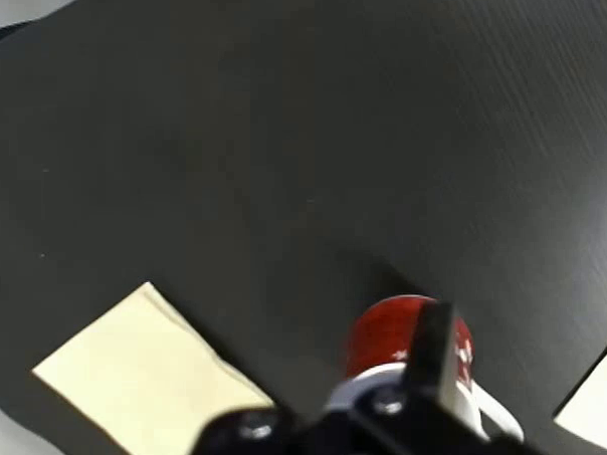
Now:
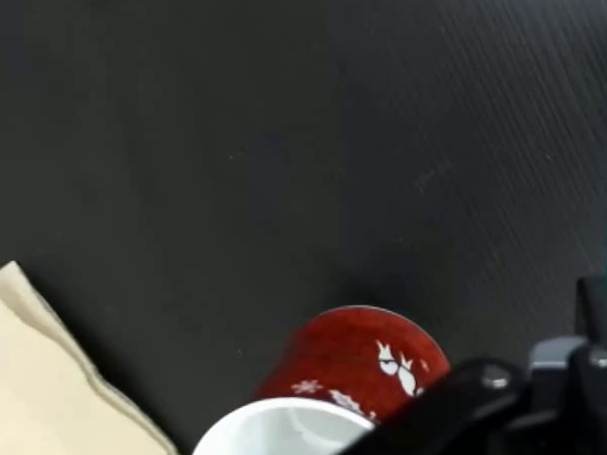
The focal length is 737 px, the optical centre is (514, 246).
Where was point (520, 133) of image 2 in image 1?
[511, 174]
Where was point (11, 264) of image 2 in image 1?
[146, 283]
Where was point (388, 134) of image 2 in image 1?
[422, 179]
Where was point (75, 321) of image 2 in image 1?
[196, 320]
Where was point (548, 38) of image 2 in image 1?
[528, 113]
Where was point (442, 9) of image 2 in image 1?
[458, 98]
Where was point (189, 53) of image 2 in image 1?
[282, 133]
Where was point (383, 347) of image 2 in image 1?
hidden
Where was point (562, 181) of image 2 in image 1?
[539, 203]
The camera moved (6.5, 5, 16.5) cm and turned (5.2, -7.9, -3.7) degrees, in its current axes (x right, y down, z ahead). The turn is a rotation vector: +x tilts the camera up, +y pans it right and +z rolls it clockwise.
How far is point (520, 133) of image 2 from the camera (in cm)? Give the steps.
Same point in image 1: (511, 174)
Lens distortion: small
Without the rotation = (511, 174) rotated by (-5.2, 7.9, 3.7) degrees = (616, 244)
Disparity in y = 244 − 133 = 111 px
Pixels from centre = 244 − 246 = -2 px
Depth = (focal length × move down − pixels from centre × move ahead) ÷ disparity = (737 × 5 − (-2) × 16.5) ÷ 111 = (3685 − (-33)) ÷ 111 = 3718 ÷ 111 = 33.5 cm
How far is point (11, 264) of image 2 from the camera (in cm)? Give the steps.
Same point in image 1: (146, 283)
Lens distortion: small
Without the rotation = (146, 283) rotated by (-5.2, 7.9, 3.7) degrees = (260, 327)
Disparity in x = 260 − 11 = 249 px
Pixels from centre = 260 − 514 = -254 px
Depth = (focal length × move right − pixels from centre × move ahead) ÷ disparity = (737 × 6.5 − (-254) × 16.5) ÷ 249 = (4790.5 − (-4191)) ÷ 249 = 8981.5 ÷ 249 = 36.1 cm
